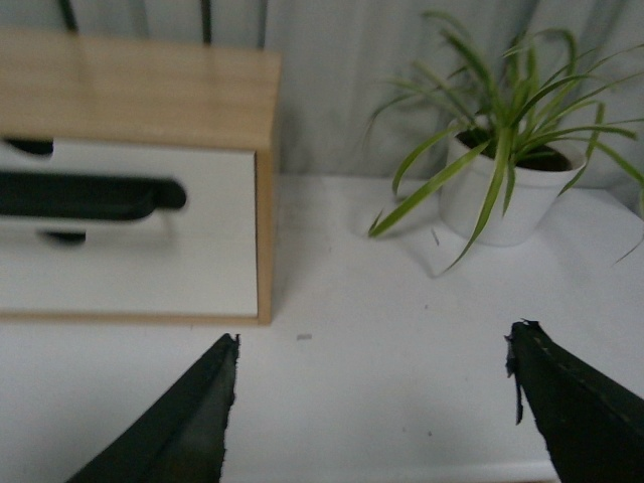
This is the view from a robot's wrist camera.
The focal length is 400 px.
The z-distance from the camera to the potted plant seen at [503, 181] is 18.5 in.
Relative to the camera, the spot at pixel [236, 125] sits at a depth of 11.7 in.
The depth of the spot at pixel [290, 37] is 20.4 in.
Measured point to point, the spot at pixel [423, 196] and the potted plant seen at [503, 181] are 3.7 in apart.
